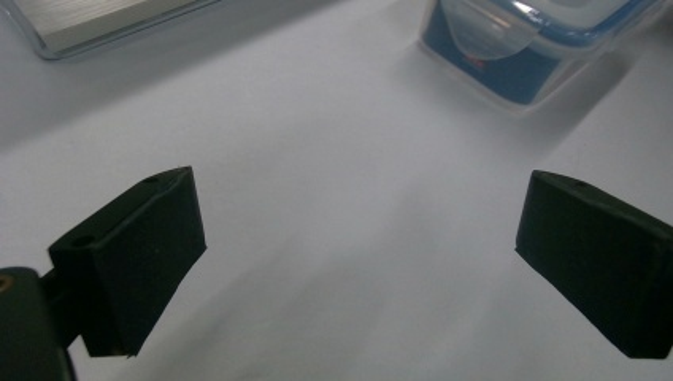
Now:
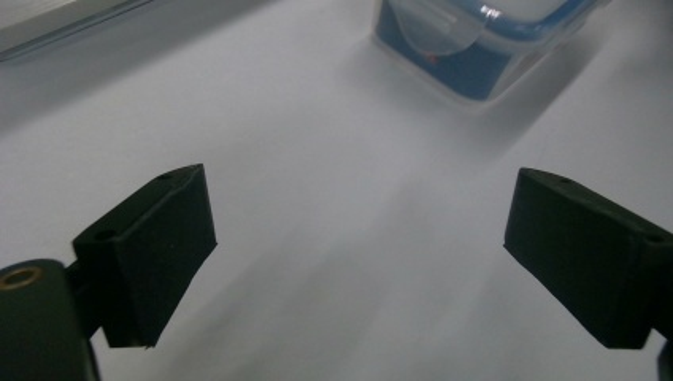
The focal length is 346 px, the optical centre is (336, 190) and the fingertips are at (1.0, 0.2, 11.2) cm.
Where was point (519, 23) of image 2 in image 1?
[572, 29]
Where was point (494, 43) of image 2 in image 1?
[545, 48]
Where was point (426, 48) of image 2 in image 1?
[475, 53]
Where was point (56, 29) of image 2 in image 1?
[110, 31]
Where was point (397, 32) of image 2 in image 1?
[447, 37]
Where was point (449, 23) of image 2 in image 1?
[503, 28]
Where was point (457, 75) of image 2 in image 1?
[504, 79]
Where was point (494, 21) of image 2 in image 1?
[547, 27]
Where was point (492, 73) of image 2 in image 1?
[539, 78]
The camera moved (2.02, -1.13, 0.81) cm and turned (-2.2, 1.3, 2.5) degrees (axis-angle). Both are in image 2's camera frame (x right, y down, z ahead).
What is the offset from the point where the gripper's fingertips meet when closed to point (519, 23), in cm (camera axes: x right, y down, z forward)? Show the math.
In image 1: (572, 29)
Lens distortion: small
Without the rotation = (572, 29) rotated by (2.2, -1.3, -2.5) degrees = (558, 5)
Shift in x = 558 - 519 = 39 px
Pixels from centre = 558 - 336 = 222 px
Depth = (focal length × move right - pixels from centre × move ahead) / shift = (346 × 2.02 - 222 × 0.81) / 39 = (698.92 - 179.82) / 39 = 519.1 / 39 = 13.3 cm
Right of the camera = (x - centre x) × depth / focal length = (519 - 336) × 13.3 / 346 = 7.0 cm
Down from the camera = (y - centre y) × depth / focal length = (23 - 190) × 13.3 / 346 = -6.4 cm
Offset = (right, down, depth) - fingertips = (7.0, -6.4, 13.3) - (1.0, 0.2, 11.2) = (6.0, -6.6, 2.1) cm
Would closing now pinch that exact spot? no
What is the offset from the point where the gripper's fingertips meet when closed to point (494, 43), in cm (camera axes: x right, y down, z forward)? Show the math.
In image 1: (545, 48)
Lens distortion: small
Without the rotation = (545, 48) rotated by (2.2, -1.3, -2.5) degrees = (531, 25)
Shift in x = 531 - 494 = 37 px
Pixels from centre = 531 - 336 = 195 px
Depth = (focal length × move right - pixels from centre × move ahead) / shift = (346 × 2.02 - 195 × 0.81) / 37 = (698.92 - 157.95) / 37 = 540.97 / 37 = 14.6 cm
Right of the camera = (x - centre x) × depth / focal length = (494 - 336) × 14.6 / 346 = 6.7 cm
Down from the camera = (y - centre y) × depth / focal length = (43 - 190) × 14.6 / 346 = -6.2 cm
Offset = (right, down, depth) - fingertips = (6.7, -6.2, 14.6) - (1.0, 0.2, 11.2) = (5.7, -6.4, 3.4) cm
Would closing now pinch that exact spot? no
